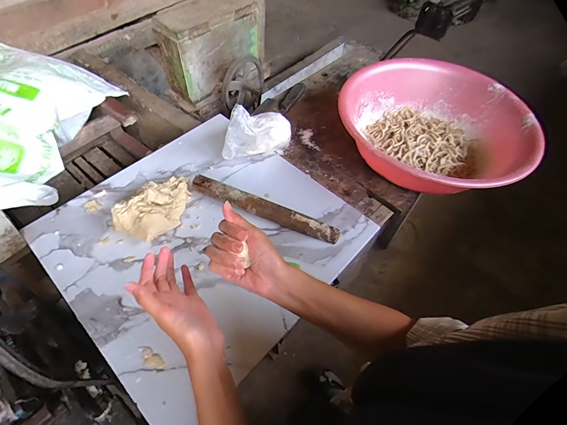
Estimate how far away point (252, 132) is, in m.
0.642
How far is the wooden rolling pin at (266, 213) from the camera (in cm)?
60.3
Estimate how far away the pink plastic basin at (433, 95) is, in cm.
70.1
